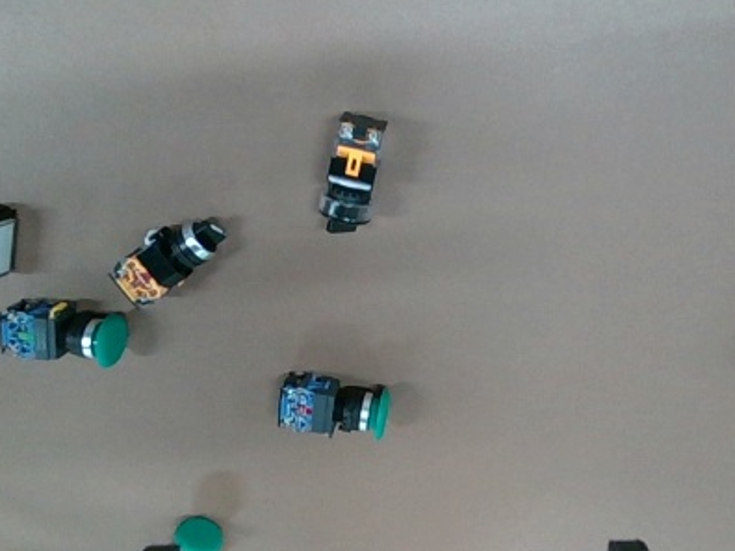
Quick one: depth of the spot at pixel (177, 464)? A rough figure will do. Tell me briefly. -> From the lens, the spot at pixel (177, 464) is about 59 cm away.
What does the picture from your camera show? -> Several electrical push buttons and switches, some with green caps, lie scattered on a plain greyish-brown surface.
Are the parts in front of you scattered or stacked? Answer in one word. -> Scattered
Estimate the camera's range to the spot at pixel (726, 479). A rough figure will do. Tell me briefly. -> Seen from the camera, the spot at pixel (726, 479) lies at a depth of 54 cm.
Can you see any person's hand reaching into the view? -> No, there's no hand.
